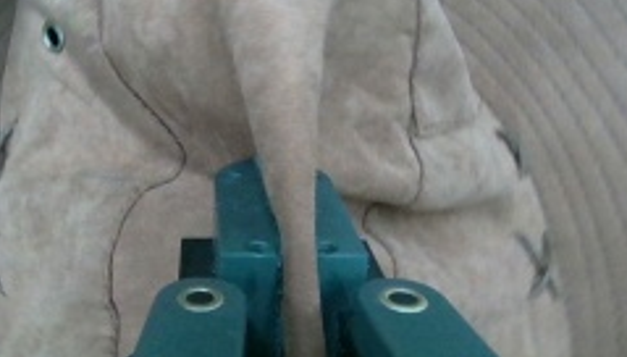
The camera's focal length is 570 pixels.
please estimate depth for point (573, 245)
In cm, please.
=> 21.5cm
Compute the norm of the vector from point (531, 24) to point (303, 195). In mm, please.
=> 169mm
